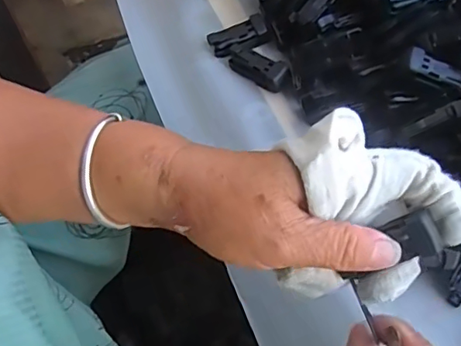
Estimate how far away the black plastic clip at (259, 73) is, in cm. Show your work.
Edges: (231, 53), (287, 81)
True span ≈ 4.8 cm
Span in the image = √((287 - 231)² + (81 - 53)²) = 63 px
Focal length ≈ 520 px
Depth = focal length × true span / span in the image = 520 × 4.8 / 63 = 39.6 cm
